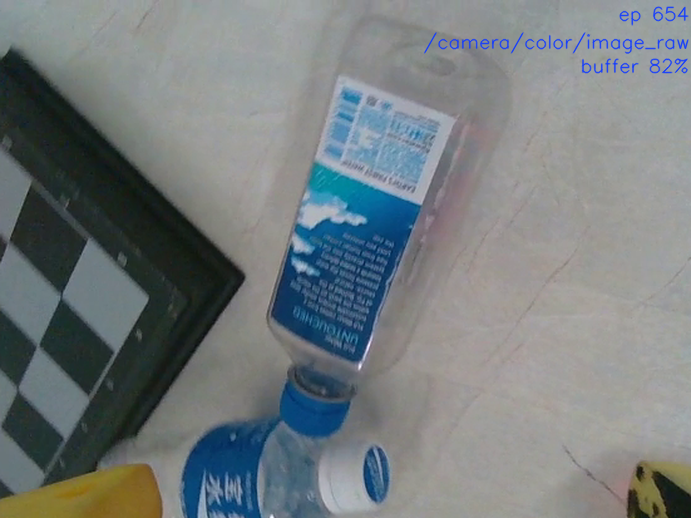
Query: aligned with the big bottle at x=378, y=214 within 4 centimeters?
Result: yes
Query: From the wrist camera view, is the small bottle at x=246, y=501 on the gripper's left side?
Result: yes
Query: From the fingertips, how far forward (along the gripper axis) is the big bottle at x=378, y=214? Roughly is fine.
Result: The forward offset of the big bottle at x=378, y=214 from the gripper's fingertips along the tool axis is 9 centimeters.
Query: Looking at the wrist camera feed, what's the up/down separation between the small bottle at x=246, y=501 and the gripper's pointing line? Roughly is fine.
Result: According to the wrist camera, the small bottle at x=246, y=501 sits relative to the claw's center line at 10 centimeters down.
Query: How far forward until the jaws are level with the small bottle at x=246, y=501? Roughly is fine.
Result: The small bottle at x=246, y=501 lies ahead of the gripper tips, along the gripper axis, by 8 centimeters.
